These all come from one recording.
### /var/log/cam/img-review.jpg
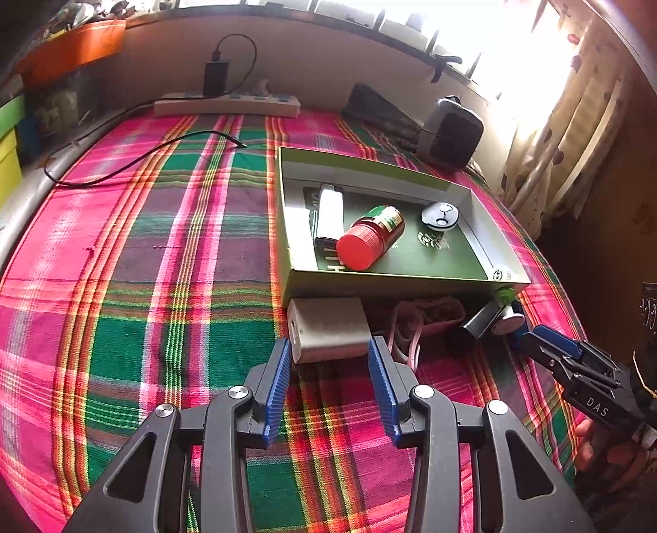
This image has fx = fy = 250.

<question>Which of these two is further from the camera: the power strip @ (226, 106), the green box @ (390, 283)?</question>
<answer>The power strip</answer>
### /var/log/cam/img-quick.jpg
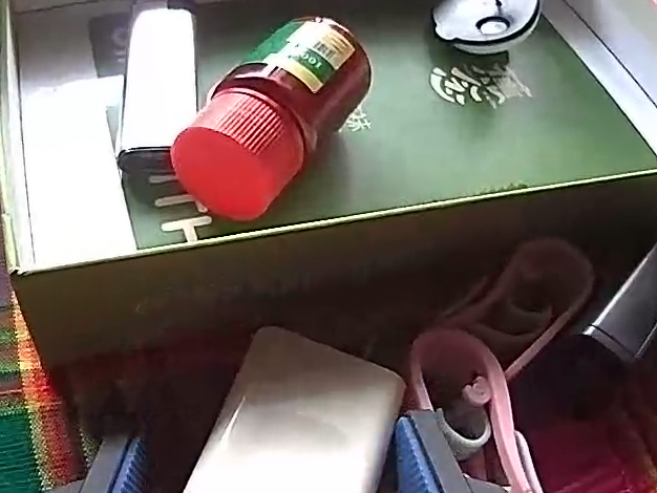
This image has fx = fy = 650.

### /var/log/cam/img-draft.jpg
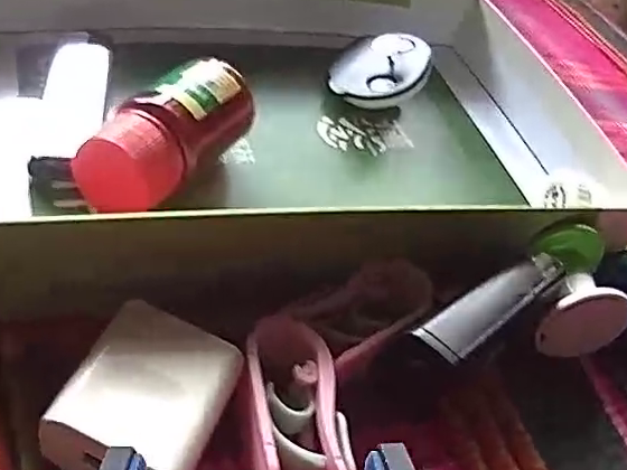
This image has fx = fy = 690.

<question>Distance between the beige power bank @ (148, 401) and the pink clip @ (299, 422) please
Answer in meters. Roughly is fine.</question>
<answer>0.04m</answer>
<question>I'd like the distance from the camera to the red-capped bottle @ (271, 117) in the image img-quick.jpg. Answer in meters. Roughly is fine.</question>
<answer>0.15m</answer>
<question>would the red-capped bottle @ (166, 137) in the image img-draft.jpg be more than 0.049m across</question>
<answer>No</answer>
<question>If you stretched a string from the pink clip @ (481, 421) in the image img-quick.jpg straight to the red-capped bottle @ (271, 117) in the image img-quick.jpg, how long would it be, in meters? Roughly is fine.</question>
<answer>0.08m</answer>
